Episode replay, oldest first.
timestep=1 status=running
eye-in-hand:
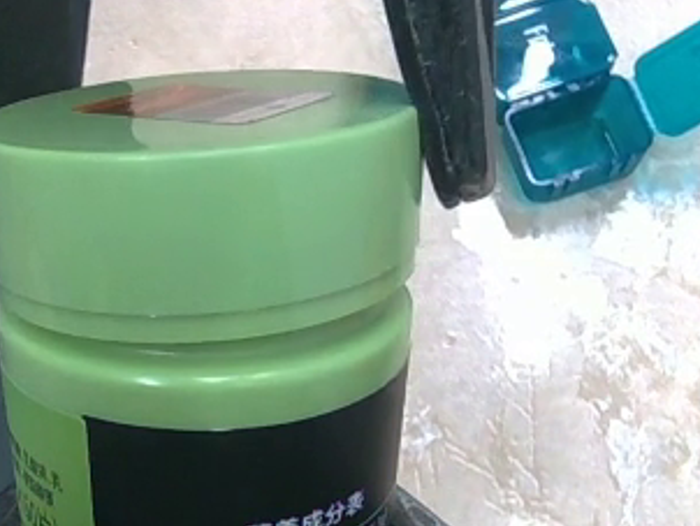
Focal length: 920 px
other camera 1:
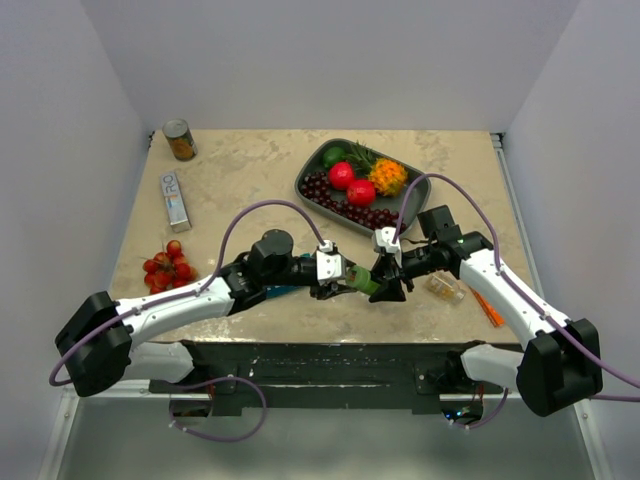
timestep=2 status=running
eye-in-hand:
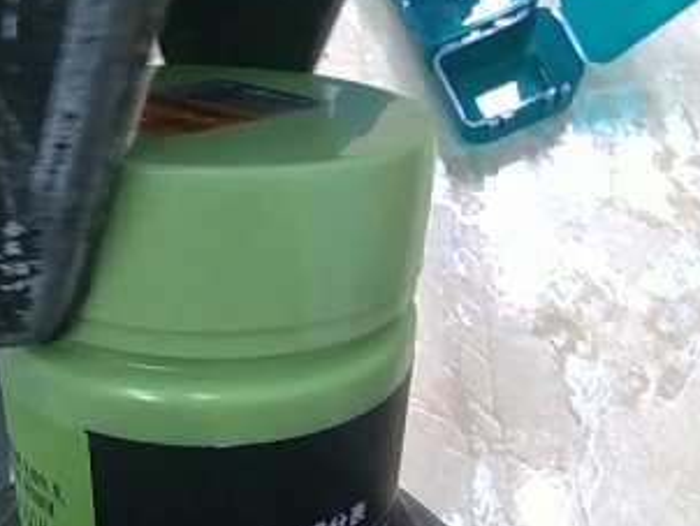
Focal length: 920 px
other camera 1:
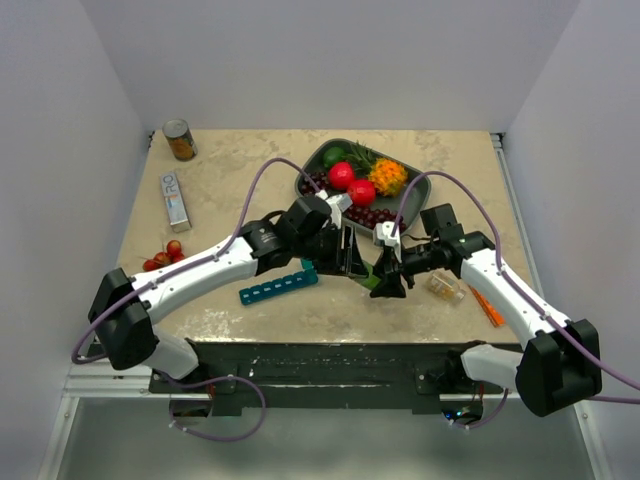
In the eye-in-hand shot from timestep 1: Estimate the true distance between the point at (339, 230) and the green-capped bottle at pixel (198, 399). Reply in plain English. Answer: Straight-line distance, the point at (339, 230) to the green-capped bottle at pixel (198, 399): 21 millimetres.
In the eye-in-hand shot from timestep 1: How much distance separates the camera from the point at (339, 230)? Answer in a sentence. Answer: In camera coordinates, the point at (339, 230) has a depth of 88 millimetres.
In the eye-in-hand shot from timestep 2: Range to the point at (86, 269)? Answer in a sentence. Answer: The range from the camera to the point at (86, 269) is 85 millimetres.
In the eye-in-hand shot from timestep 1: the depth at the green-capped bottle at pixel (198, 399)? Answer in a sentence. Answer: The green-capped bottle at pixel (198, 399) sits 87 millimetres from the camera.
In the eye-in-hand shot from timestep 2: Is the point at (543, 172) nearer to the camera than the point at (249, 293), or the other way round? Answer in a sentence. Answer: Measured from the camera, the closer of the point at (249, 293) and the point at (543, 172) is the point at (249, 293).
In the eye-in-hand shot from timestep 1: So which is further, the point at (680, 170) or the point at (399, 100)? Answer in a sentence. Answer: In terms of distance to the camera, between the point at (680, 170) and the point at (399, 100) the larger belongs to the point at (680, 170).
